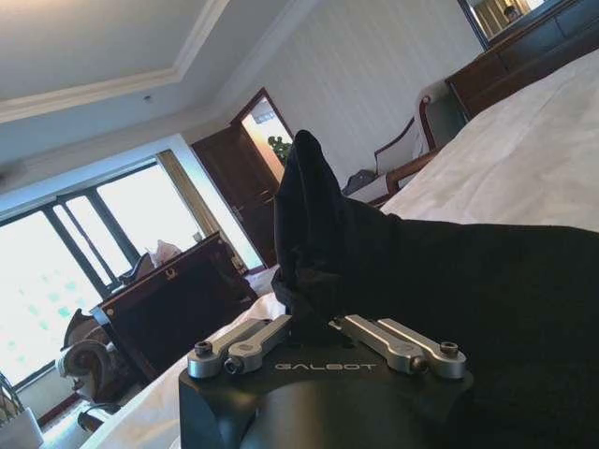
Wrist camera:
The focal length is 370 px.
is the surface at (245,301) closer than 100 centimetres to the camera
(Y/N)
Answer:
N
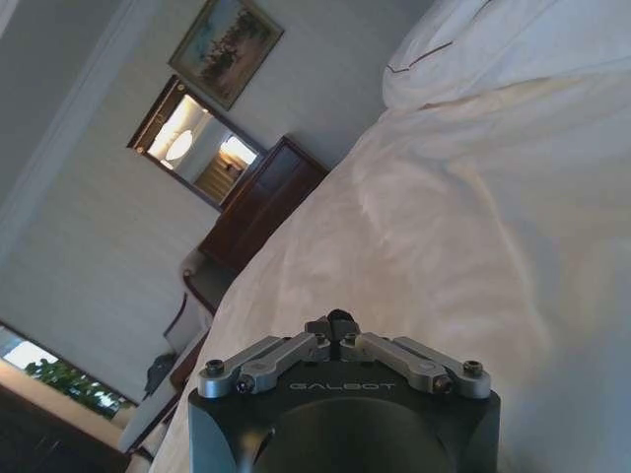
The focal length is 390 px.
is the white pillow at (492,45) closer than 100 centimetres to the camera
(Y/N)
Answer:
Y
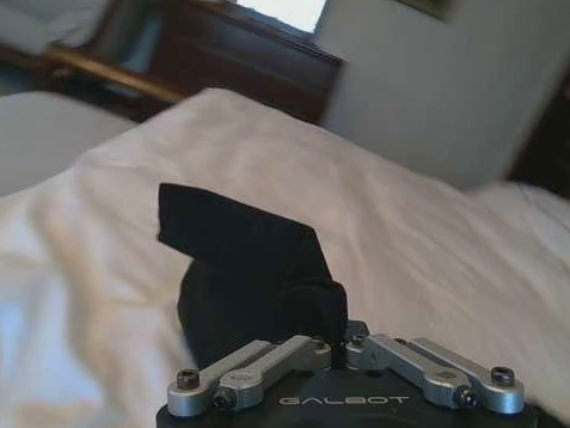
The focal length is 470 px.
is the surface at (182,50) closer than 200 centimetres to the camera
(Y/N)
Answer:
N
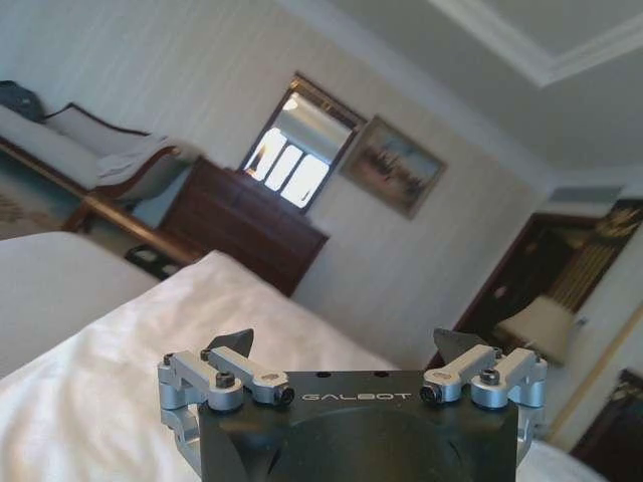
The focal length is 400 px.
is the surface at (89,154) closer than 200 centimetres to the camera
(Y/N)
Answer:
N
